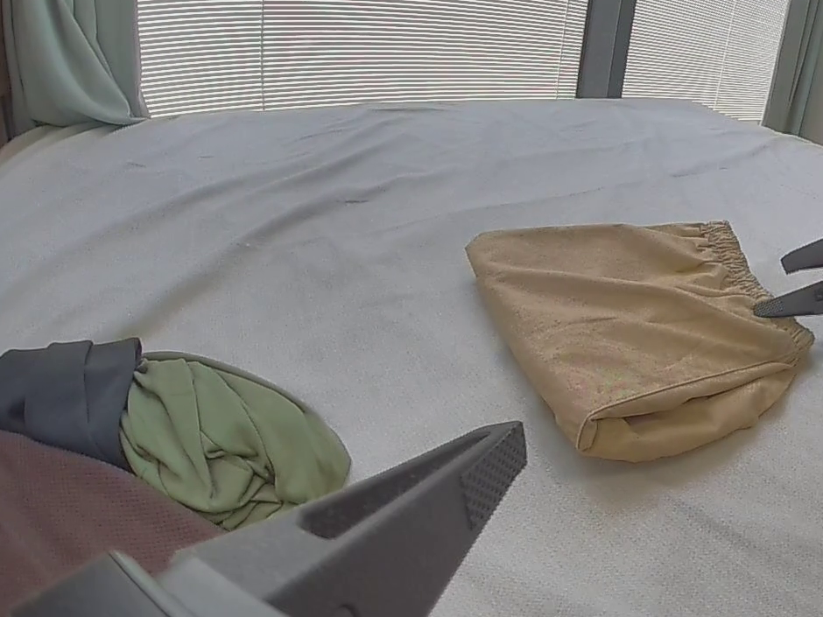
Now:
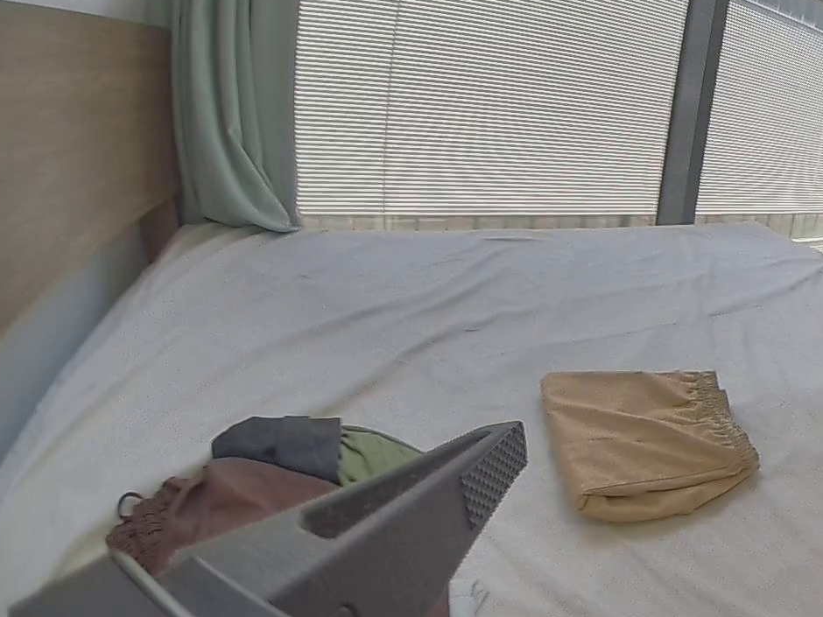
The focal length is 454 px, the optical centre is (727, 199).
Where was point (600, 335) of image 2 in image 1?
[540, 199]
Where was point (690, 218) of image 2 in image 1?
[616, 94]
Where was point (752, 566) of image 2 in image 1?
out of view
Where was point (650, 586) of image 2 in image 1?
[743, 565]
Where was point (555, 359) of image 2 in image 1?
[483, 228]
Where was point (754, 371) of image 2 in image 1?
[750, 233]
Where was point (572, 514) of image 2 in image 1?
[569, 455]
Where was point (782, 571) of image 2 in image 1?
out of view
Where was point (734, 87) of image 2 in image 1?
out of view
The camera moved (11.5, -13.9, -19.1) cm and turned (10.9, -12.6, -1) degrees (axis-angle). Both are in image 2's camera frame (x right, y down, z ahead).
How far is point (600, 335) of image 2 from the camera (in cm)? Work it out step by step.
Match in image 1: (540, 199)
Lens distortion: too large to triangulate
Estimated depth: about 79.4 cm
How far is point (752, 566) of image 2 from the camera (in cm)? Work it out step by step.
Match in image 1: out of view, so can't triangulate
Estimated depth: about 38.2 cm
